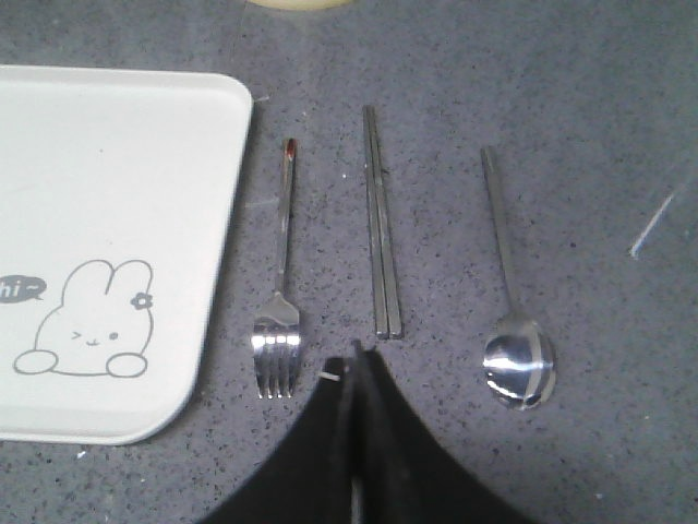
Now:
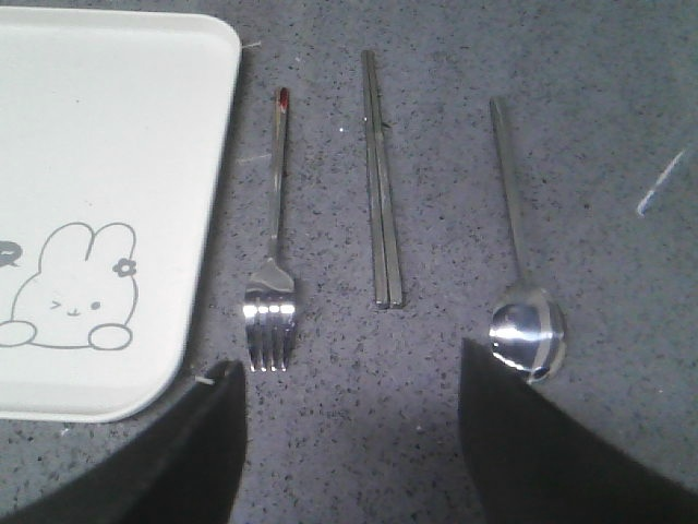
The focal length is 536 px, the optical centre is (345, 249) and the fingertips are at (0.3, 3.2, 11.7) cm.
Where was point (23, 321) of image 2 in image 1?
[45, 350]
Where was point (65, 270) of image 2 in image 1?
[86, 303]
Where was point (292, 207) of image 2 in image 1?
[298, 245]
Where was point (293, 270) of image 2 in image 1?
[299, 303]
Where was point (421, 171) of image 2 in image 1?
[418, 213]
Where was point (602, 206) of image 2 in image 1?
[587, 245]
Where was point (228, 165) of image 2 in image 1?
[239, 207]
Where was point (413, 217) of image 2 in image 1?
[411, 255]
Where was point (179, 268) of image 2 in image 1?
[192, 301]
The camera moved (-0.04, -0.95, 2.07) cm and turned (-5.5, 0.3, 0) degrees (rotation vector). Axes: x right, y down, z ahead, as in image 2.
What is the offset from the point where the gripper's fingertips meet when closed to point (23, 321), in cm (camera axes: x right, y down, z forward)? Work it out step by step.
Match in image 1: (45, 350)
Lens distortion: small
With the camera's turn undone = (45, 350) rotated by (5.5, -0.3, 0) degrees = (45, 298)
Shift in y = 298 - 321 = -23 px
Pixels from centre = 298 - 249 = 49 px
Depth = (focal length * move down - pixels from centre * move ahead) / shift = (536 * (-0.95) - 49 * 2.07) / (-23) = (-509.2 - 101.43) / (-23) = -610.63 / (-23) = 26.5 cm
Right of the camera ~ -15.7 cm
Down from the camera ~ 3.5 cm
Offset = (right, down, depth) - fingertips = (-15.7, 3.5, 26.5) - (0.3, 3.2, 11.7) = (-16.0, 0.3, 14.8) cm
If I closed now, would that point be between the fingertips? no
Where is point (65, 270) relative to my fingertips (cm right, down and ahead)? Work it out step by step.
Match in image 1: (86, 303)
Lens distortion: small
With the camera's turn undone = (86, 303) rotated by (5.5, -0.3, 0) degrees = (84, 251)
Shift in x = 84 - 65 = 19 px
Pixels from centre = 84 - 345 = -261 px
Depth = (focal length * move right - pixels from centre * move ahead) / shift = (536 * (-0.04) - (-261) * 2.07) / 19 = (-21.44 - (-540.27)) / 19 = 518.83 / 19 = 27.3 cm
Right of the camera ~ -14.1 cm
Down from the camera ~ 1.0 cm
Offset = (right, down, depth) - fingertips = (-14.1, 1.0, 27.3) - (0.3, 3.2, 11.7) = (-14.4, -2.2, 15.6) cm
If I closed now, would that point be between the fingertips? no
